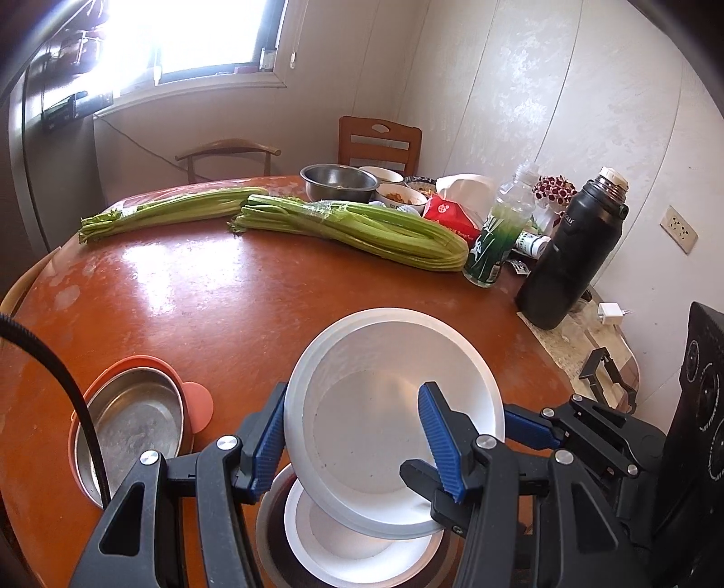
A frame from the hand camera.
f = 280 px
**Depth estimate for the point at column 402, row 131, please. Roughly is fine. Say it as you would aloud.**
one hundred eight centimetres

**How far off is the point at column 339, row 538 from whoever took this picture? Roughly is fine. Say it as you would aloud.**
seventeen centimetres

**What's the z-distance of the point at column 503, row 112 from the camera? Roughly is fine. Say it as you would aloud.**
seventy centimetres

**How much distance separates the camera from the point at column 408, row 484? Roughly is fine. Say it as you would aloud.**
eleven centimetres

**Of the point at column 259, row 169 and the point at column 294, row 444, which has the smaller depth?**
the point at column 294, row 444

